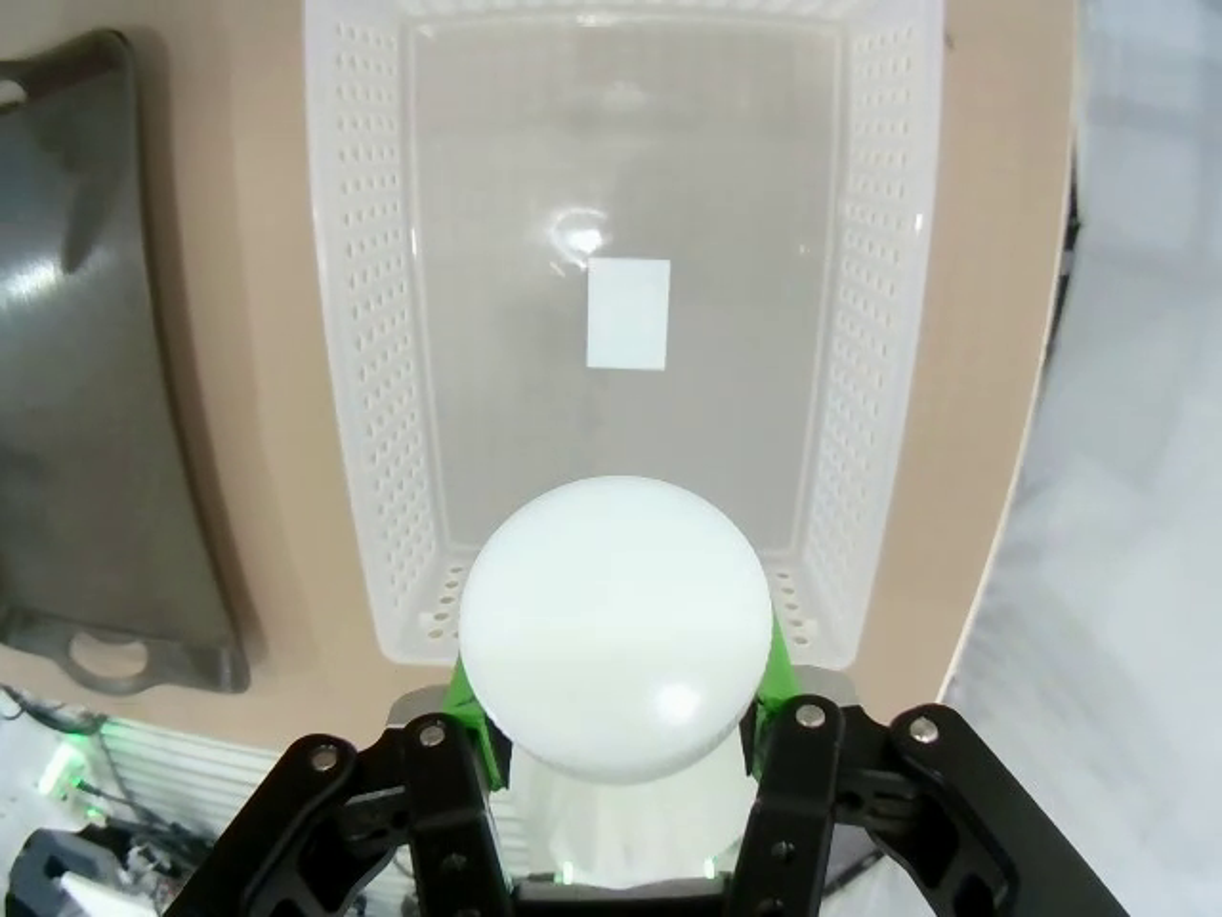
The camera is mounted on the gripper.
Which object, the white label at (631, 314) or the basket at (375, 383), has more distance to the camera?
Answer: The white label.
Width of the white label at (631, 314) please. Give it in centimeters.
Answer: Approx. 3.5cm.
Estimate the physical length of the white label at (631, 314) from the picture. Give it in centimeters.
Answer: Approx. 5.0cm.
